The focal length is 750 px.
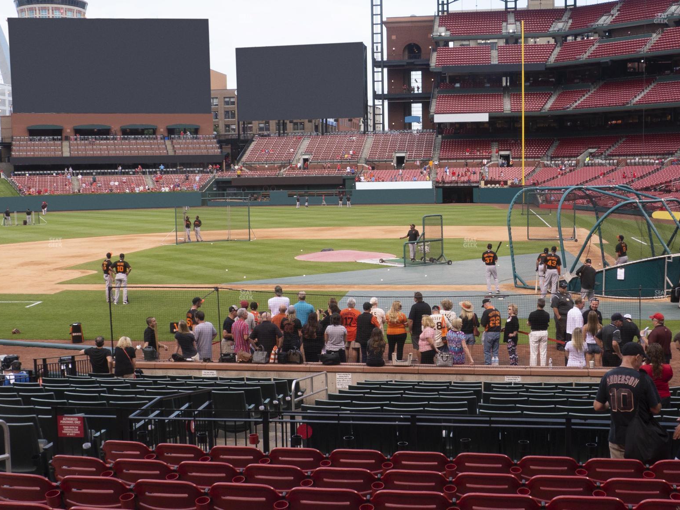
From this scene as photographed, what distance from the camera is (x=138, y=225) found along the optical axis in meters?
53.0

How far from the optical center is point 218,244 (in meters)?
40.2

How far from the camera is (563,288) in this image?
2128 cm

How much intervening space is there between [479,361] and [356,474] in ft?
33.9

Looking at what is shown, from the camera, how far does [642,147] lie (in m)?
71.9

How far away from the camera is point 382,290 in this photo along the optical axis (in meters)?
25.0

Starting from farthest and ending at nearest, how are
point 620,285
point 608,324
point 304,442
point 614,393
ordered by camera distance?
point 620,285, point 608,324, point 304,442, point 614,393

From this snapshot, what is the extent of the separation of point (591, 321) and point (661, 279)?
961 centimetres

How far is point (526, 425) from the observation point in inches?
328

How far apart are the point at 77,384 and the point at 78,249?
2836 centimetres

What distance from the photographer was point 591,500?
18.2 ft

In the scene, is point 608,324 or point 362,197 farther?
point 362,197

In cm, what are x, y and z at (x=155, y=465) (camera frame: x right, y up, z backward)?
(-173, -197, -706)

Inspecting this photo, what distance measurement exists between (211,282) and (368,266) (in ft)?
22.5

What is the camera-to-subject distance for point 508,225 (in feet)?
84.7

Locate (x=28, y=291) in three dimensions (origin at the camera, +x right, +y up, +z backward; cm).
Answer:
(-1114, -130, -2707)

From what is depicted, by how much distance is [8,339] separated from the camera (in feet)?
65.1

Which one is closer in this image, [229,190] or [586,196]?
[586,196]

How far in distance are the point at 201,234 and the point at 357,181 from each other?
33.1 m

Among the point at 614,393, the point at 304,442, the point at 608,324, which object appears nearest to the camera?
the point at 614,393

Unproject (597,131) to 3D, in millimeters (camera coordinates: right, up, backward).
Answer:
(27131, 13061, -78637)

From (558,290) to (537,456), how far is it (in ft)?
50.7

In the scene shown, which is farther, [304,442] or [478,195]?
[478,195]
